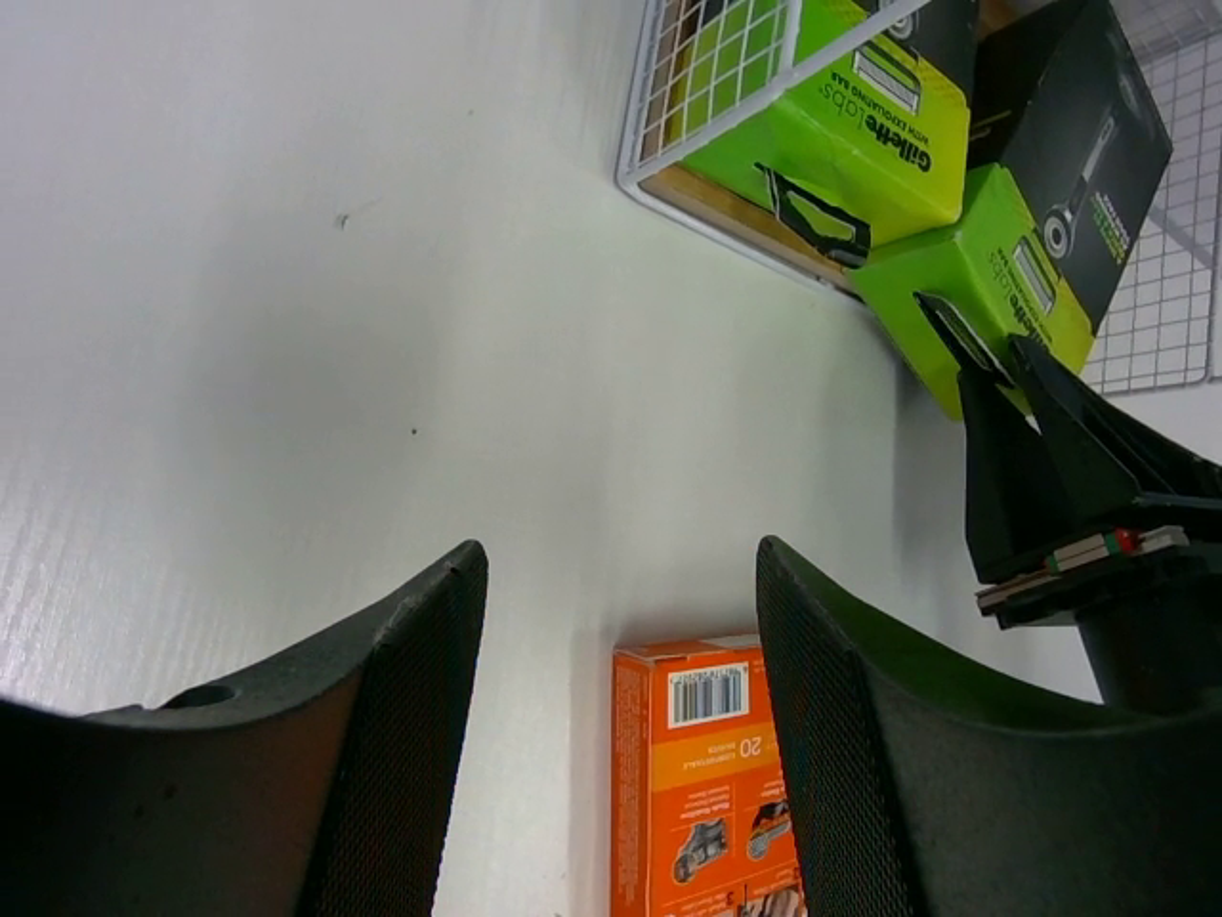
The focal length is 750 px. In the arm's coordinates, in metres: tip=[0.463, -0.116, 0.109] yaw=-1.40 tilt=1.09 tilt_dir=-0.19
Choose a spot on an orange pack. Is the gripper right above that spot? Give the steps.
Orange pack: at (701, 839)
Where the gripper would land: (444, 549)
Error right in the image: about 0.082 m
Error up in the image: about -0.096 m
Image right, in the arm's axes = (cos(yaw), sin(yaw)) = (cos(-1.40), sin(-1.40)) = (0.170, -0.985)
Image up, in the arm's axes = (-sin(yaw), cos(yaw)) = (0.985, 0.170)
Move = error right * image right + error up * image up = 0.082 * (0.170, -0.985) + (-0.096) * (0.985, 0.170) = (-0.081, -0.097) m
New position = tip + move = (0.463, -0.116) + (-0.081, -0.097) = (0.382, -0.213) m
Length of the move = sqrt((-0.081)^2 + (-0.097)^2) = 0.126 m
Lined up (within 0.02 m)? 0.126 >= 0.02, so no
